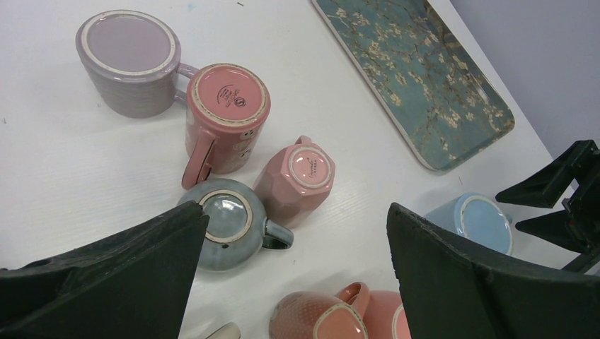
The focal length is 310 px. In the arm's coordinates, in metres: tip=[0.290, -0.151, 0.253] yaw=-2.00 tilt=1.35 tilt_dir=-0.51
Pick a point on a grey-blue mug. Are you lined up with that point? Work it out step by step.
Grey-blue mug: at (243, 231)
Spot straight below the gripper: (240, 262)
Gap right in the image ≈ -0.002 m
Gap up in the image ≈ 0.026 m
Image right, in the arm's axes = (cos(yaw), sin(yaw)) = (cos(-2.00), sin(-2.00)) = (-0.416, -0.909)
Image up, in the arm's axes = (-sin(yaw), cos(yaw)) = (0.909, -0.416)
Move = gap right × image right + gap up × image up = -0.002 × (-0.416, -0.909) + 0.026 × (0.909, -0.416) = (0.024, -0.009) m
New position = tip + move = (0.290, -0.151) + (0.024, -0.009) = (0.314, -0.160) m
Distance to move = √(0.024² + (-0.009)²) = 0.026 m
Lined up (within 0.02 m)? 0.026 ≥ 0.02, so no
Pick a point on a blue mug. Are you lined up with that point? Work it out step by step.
Blue mug: at (469, 217)
Spot straight below the gripper: (240, 262)
Gap right in the image ≈ 0.293 m
Gap up in the image ≈ 0.074 m
Image right, in the arm's axes = (cos(yaw), sin(yaw)) = (cos(-2.00), sin(-2.00)) = (-0.416, -0.909)
Image up, in the arm's axes = (-sin(yaw), cos(yaw)) = (0.909, -0.416)
Move = gap right × image right + gap up × image up = 0.293 × (-0.416, -0.909) + 0.074 × (0.909, -0.416) = (-0.055, -0.297) m
New position = tip + move = (0.290, -0.151) + (-0.055, -0.297) = (0.235, -0.448) m
Distance to move = √((-0.055)² + (-0.297)²) = 0.302 m
Lined up (within 0.02 m)? 0.302 ≥ 0.02, so no
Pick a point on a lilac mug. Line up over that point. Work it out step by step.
Lilac mug: at (128, 45)
Spot straight below the gripper: (240, 262)
Gap right in the image ≈ -0.146 m
Gap up in the image ≈ 0.216 m
Image right, in the arm's axes = (cos(yaw), sin(yaw)) = (cos(-2.00), sin(-2.00)) = (-0.416, -0.909)
Image up, in the arm's axes = (-sin(yaw), cos(yaw)) = (0.909, -0.416)
Move = gap right × image right + gap up × image up = -0.146 × (-0.416, -0.909) + 0.216 × (0.909, -0.416) = (0.257, 0.043) m
New position = tip + move = (0.290, -0.151) + (0.257, 0.043) = (0.547, -0.108) m
Distance to move = √(0.257² + 0.043²) = 0.261 m
Lined up already (within 0.02 m)? 0.261 ≥ 0.02, so no
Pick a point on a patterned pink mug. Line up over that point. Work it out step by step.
Patterned pink mug: at (228, 93)
Spot straight below the gripper: (240, 262)
Gap right in the image ≈ -0.036 m
Gap up in the image ≈ 0.161 m
Image right, in the arm's axes = (cos(yaw), sin(yaw)) = (cos(-2.00), sin(-2.00)) = (-0.416, -0.909)
Image up, in the arm's axes = (-sin(yaw), cos(yaw)) = (0.909, -0.416)
Move = gap right × image right + gap up × image up = -0.036 × (-0.416, -0.909) + 0.161 × (0.909, -0.416) = (0.161, -0.034) m
New position = tip + move = (0.290, -0.151) + (0.161, -0.034) = (0.451, -0.185) m
Distance to move = √(0.161² + (-0.034)²) = 0.165 m
Lined up already (within 0.02 m)? 0.165 ≥ 0.02, so no
